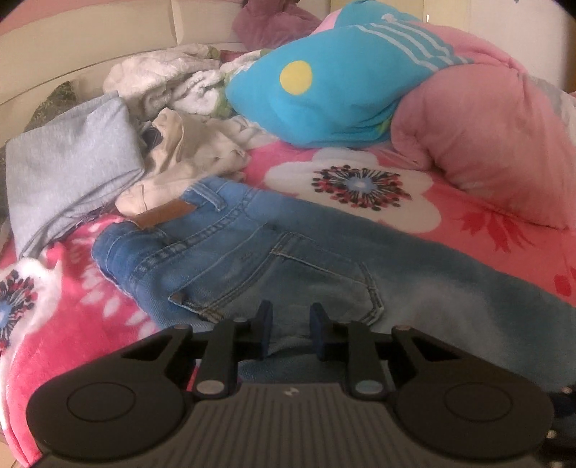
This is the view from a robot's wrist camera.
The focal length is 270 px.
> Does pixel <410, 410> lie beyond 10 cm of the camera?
no
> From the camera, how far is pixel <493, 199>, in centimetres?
31.4 cm
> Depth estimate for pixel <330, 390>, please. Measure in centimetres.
6.0 cm
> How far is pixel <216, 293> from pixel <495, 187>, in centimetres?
38.8 cm
